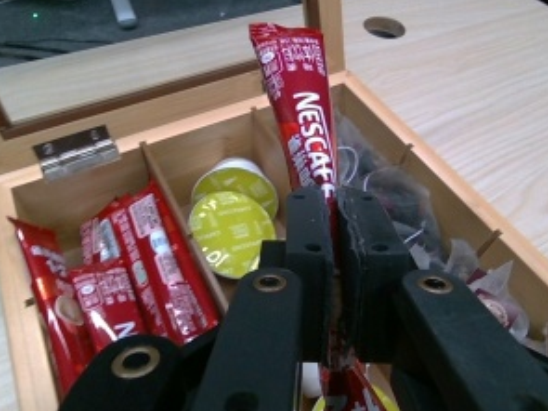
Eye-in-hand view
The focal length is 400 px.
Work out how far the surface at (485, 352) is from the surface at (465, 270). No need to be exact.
Best guess: 6 inches.

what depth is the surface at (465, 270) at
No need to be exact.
The surface at (465, 270) sits about 8 inches away.

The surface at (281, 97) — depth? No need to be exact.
4 inches or so.

